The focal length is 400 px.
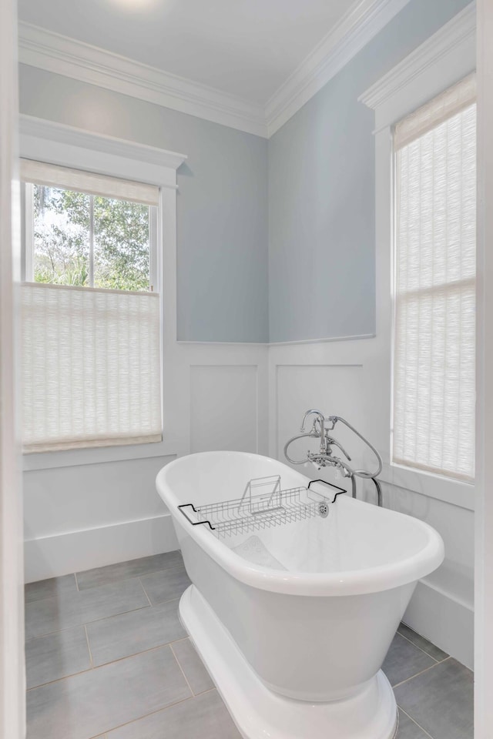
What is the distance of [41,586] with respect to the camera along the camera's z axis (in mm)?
2090

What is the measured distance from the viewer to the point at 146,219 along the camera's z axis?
8.21ft

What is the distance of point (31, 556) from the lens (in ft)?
7.07

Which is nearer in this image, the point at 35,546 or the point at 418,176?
the point at 418,176

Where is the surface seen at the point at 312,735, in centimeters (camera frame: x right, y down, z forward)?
(19, 108, 117)

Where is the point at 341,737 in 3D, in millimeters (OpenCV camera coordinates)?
(280, 1084, 1166)

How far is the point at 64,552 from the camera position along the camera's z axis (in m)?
2.22

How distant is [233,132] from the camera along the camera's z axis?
274 cm

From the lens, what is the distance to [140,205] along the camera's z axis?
2477 mm

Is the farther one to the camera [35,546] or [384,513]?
[35,546]

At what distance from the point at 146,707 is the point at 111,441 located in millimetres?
1343

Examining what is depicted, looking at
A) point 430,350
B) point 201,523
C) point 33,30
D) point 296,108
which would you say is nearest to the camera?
point 201,523

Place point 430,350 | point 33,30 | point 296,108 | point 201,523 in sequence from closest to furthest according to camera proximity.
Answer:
point 201,523
point 430,350
point 33,30
point 296,108

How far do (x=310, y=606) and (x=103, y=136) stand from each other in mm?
2516

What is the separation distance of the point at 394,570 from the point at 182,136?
267 cm

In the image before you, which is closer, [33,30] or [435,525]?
[435,525]

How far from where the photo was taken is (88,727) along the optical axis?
1.27 m

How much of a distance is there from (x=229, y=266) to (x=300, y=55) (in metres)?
1.26

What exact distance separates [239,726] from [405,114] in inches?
95.3

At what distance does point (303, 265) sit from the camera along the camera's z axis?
2.50 m

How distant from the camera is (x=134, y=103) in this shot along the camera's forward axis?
7.91 ft

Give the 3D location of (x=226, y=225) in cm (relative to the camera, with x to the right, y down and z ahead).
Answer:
(-13, -99, 272)

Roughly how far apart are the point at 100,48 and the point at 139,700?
10.2 ft
